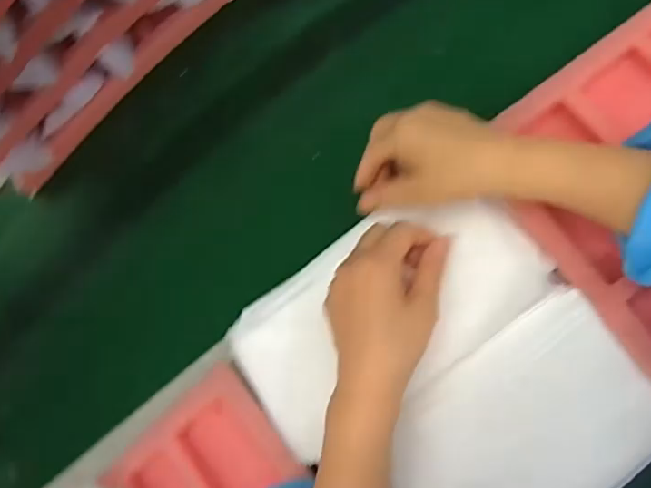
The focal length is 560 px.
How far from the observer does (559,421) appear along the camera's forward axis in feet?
1.104

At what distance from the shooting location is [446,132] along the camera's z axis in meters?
0.372

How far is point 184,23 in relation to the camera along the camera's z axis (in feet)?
2.015

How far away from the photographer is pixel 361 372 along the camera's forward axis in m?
0.358

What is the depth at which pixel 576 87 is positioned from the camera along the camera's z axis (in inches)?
15.98

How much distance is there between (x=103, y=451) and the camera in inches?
19.28

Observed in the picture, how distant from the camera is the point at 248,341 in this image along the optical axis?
44.6 cm

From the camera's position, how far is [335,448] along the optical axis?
1.171ft

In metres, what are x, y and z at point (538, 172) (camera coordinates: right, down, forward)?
(0.139, -0.047, 0.346)

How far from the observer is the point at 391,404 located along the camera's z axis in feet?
1.156
